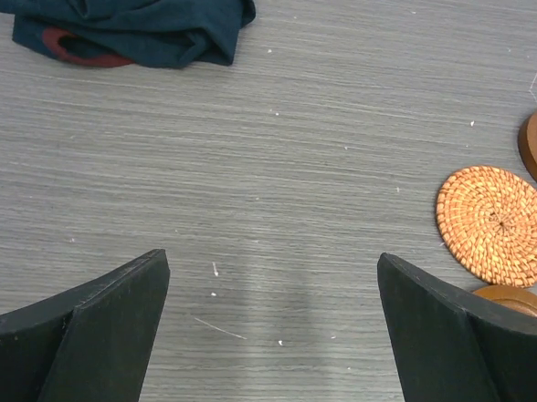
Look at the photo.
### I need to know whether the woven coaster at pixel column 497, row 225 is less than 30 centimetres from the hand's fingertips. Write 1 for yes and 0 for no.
1

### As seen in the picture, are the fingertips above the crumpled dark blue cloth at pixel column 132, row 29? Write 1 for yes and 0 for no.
0

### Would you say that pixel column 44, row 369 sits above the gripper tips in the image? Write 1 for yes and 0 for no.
0

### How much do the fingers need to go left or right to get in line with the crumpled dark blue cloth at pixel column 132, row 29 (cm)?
left: 11.6 centimetres

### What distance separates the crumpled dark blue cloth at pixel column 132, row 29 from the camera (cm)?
28.6 centimetres

